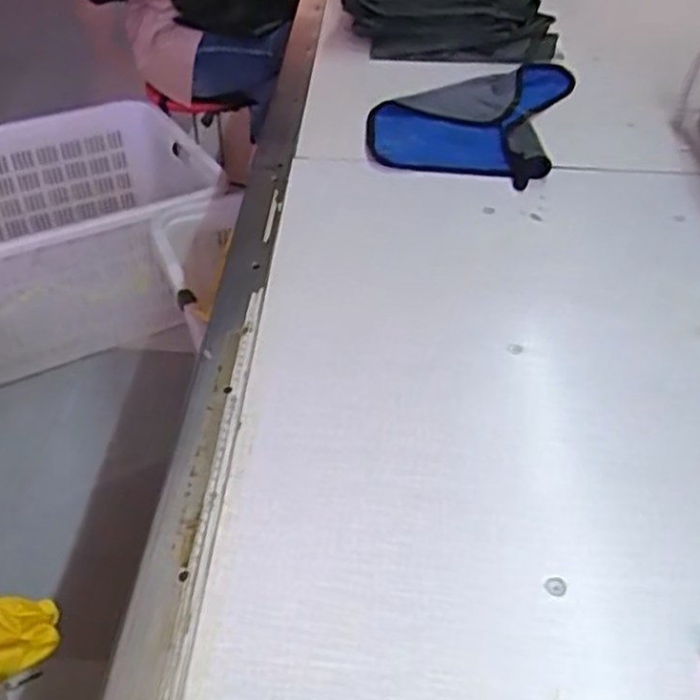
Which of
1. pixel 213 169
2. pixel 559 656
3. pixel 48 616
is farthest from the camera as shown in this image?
pixel 213 169

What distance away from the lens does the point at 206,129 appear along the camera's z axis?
2.006 metres

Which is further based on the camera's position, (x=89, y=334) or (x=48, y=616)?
(x=89, y=334)

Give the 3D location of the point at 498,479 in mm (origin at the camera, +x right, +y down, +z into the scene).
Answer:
(117, 102, 598)

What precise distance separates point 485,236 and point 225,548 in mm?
518

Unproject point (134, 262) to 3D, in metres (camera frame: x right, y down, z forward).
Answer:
(-0.511, -0.207, 1.805)

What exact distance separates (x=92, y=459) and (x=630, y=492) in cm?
159.8

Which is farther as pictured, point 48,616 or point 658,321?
point 48,616

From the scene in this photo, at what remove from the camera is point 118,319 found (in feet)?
6.191

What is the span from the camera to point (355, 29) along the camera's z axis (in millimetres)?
1285

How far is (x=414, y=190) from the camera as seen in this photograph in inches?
38.26

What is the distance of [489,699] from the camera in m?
0.466

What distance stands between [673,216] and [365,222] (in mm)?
387

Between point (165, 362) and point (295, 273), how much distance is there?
1.121 m

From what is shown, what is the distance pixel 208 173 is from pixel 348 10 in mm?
656

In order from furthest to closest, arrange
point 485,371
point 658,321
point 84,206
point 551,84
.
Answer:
point 84,206
point 551,84
point 658,321
point 485,371

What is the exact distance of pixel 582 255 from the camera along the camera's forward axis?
87.6cm

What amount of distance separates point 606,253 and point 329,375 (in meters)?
0.398

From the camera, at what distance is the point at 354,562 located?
532 mm

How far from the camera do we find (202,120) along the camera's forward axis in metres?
2.010

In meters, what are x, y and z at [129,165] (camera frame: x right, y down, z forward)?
(-0.589, -0.492, 2.027)

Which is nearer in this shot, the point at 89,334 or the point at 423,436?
the point at 423,436

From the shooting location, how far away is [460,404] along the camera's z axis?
2.178 ft
